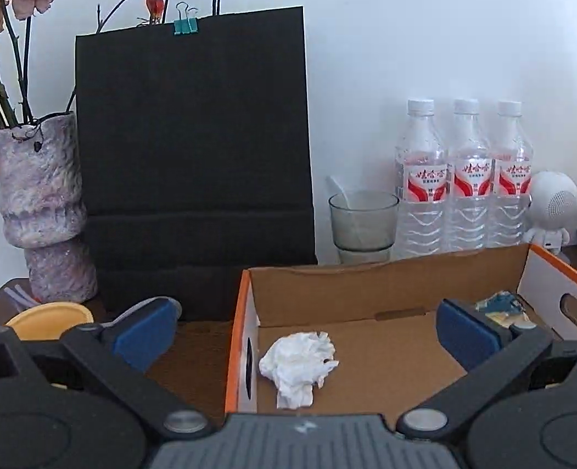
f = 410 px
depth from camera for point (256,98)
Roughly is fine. Close to 38 centimetres.
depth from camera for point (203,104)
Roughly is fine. Close to 39 centimetres.
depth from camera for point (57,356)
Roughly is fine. Close to 8 centimetres.
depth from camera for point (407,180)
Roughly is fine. Close to 48 centimetres.
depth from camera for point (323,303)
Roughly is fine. Close to 43 centimetres.
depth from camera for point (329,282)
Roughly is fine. Close to 43 centimetres.
